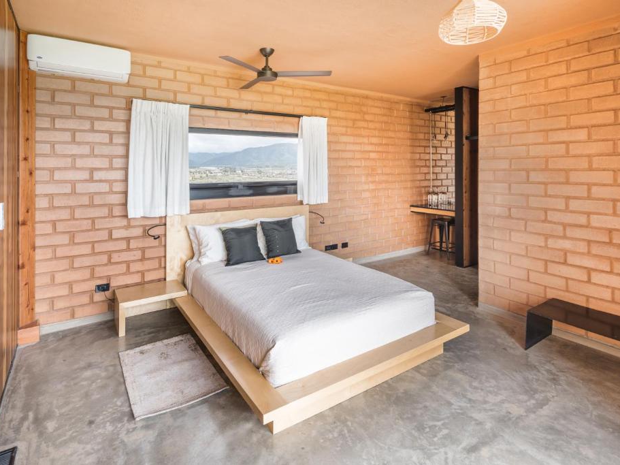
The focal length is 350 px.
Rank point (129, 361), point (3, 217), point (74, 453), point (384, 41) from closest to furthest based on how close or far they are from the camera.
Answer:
point (74, 453), point (3, 217), point (129, 361), point (384, 41)

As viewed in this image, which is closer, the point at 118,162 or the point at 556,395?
the point at 556,395

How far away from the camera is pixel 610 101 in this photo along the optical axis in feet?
9.68

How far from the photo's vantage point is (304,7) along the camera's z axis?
2.69 meters

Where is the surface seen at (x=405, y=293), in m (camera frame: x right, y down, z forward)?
(0.76, 0.48, 2.83)

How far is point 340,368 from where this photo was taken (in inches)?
89.0

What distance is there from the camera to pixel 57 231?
331 centimetres

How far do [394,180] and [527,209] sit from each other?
2.84 m

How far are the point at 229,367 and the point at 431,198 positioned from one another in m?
5.29

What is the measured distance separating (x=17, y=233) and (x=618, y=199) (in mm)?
5129

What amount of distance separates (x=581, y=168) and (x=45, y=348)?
195 inches

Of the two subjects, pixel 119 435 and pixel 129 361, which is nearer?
pixel 119 435

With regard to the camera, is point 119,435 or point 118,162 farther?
point 118,162

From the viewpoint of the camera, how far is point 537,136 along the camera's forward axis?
3.39 m

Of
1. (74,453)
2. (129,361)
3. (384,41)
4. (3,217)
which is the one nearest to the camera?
(74,453)

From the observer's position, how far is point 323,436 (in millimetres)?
2032

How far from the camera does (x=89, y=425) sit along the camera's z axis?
2.08m

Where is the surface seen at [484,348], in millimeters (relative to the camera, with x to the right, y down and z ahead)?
(1501, 1000, 3082)

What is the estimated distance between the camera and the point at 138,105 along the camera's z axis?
11.6ft

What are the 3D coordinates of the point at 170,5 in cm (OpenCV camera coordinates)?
(-107, -173, 264)

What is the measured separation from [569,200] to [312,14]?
277 centimetres

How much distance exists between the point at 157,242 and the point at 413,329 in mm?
2819

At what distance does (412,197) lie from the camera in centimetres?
653
